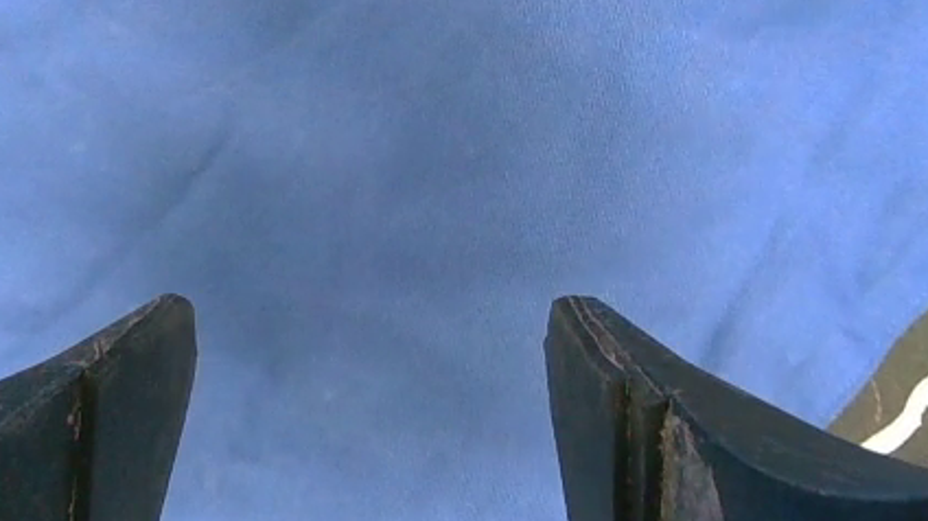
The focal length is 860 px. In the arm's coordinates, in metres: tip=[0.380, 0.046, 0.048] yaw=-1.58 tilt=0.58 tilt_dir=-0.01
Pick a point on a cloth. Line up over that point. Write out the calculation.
Cloth: pixel (373, 18)
Where the gripper would land: (371, 257)
Gap right in the picture ~ 0.000 m
Gap up in the picture ~ 0.047 m
Picture right, in the arm's axes = (cos(yaw), sin(yaw)) = (cos(-1.58), sin(-1.58)) = (-0.009, -1.000)
Picture up, in the arm's axes = (-sin(yaw), cos(yaw)) = (1.000, -0.009)
Move = gap right * picture right + gap up * picture up = 0.000 * (-0.009, -1.000) + 0.047 * (1.000, -0.009) = (0.047, 0.000) m
Target = tip + move = (0.380, 0.046) + (0.047, 0.000) = (0.427, 0.046) m
Length of the move = sqrt(0.047**2 + 0.000**2) = 0.047 m
Lined up before the move (within 0.02 m)? 0.047 >= 0.02, so no
